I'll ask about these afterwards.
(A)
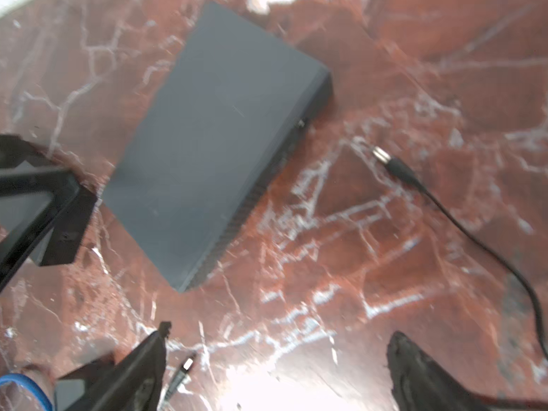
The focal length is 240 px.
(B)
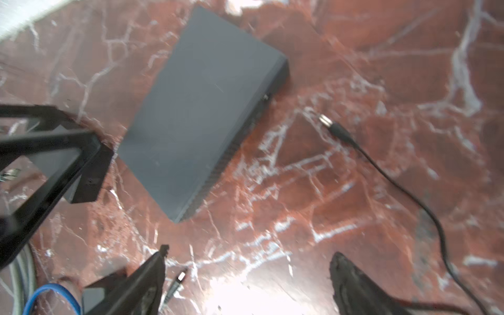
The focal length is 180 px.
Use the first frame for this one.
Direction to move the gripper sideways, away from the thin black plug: left.
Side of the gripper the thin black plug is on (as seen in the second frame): right
